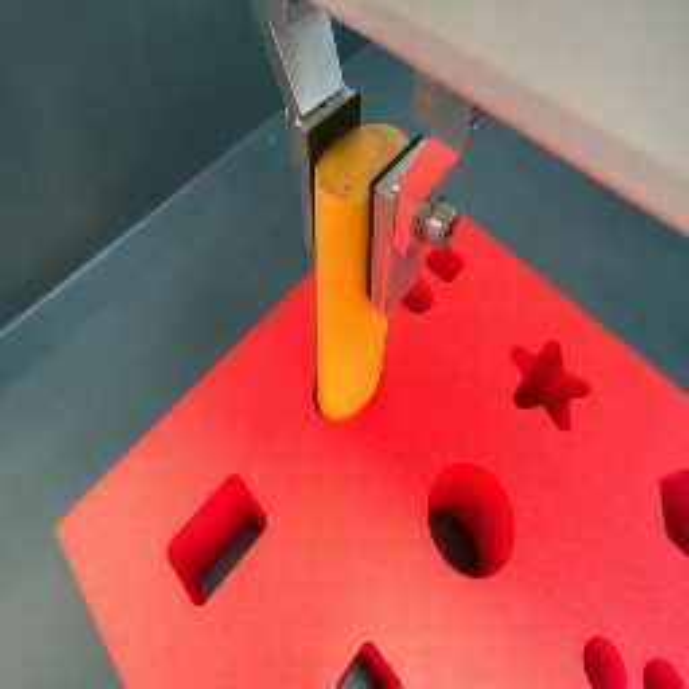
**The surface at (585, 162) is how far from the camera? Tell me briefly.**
6.4 cm.

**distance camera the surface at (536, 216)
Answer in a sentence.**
I'd estimate 31.5 cm.

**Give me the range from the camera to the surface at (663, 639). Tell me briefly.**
15.0 cm.

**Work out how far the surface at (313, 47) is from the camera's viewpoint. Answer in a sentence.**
I'd say 12.1 cm.

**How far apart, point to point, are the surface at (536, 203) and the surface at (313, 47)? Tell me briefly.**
Estimated: 25.8 cm.

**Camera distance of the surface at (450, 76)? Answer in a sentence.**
I'd estimate 7.4 cm.

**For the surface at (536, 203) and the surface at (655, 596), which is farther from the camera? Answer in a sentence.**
The surface at (536, 203), it's more distant.

